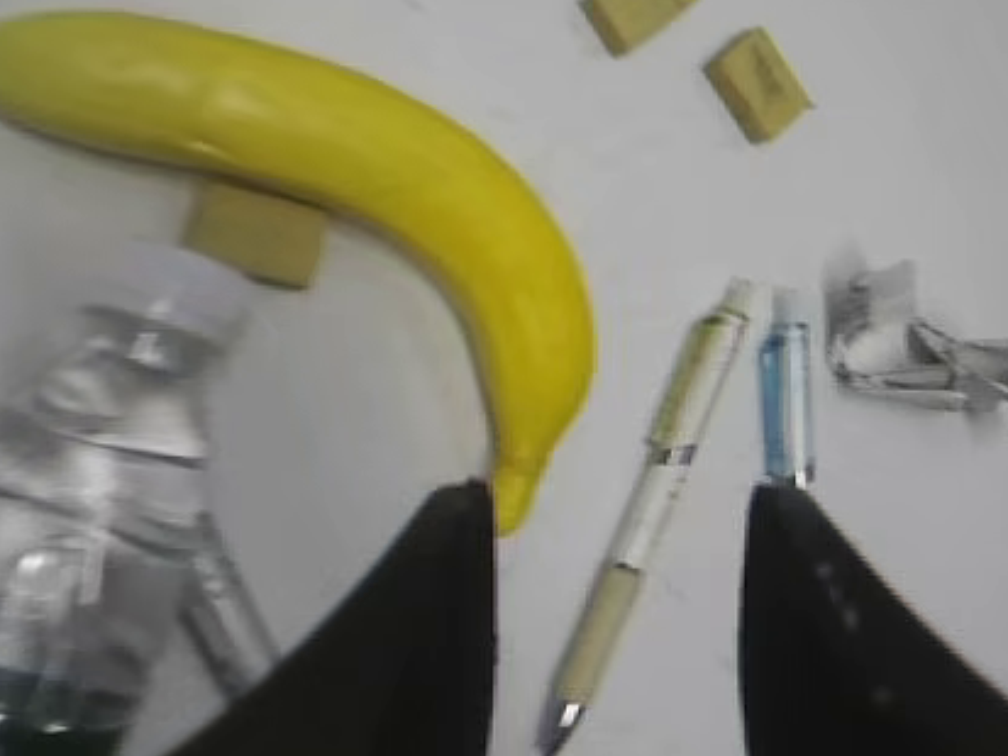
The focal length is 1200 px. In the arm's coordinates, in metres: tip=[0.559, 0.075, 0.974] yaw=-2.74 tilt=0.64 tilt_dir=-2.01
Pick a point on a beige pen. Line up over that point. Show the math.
Beige pen: at (643, 515)
Going straight down, the gripper lands at: (215, 418)
Gap right in the image: about 0.123 m
Gap up in the image: about -0.034 m
Image right, in the arm's axes = (cos(yaw), sin(yaw)) = (cos(-2.74), sin(-2.74)) = (-0.920, -0.391)
Image up, in the arm's axes = (-sin(yaw), cos(yaw)) = (0.391, -0.920)
Move = gap right * image right + gap up * image up = 0.123 * (-0.920, -0.391) + (-0.034) * (0.391, -0.920) = (-0.126, -0.017) m
New position = tip + move = (0.559, 0.075) + (-0.126, -0.017) = (0.433, 0.058) m
Length of the move = sqrt((-0.126)^2 + (-0.017)^2) = 0.127 m
Lined up to begin with (within 0.02 m)? 0.127 >= 0.02, so no
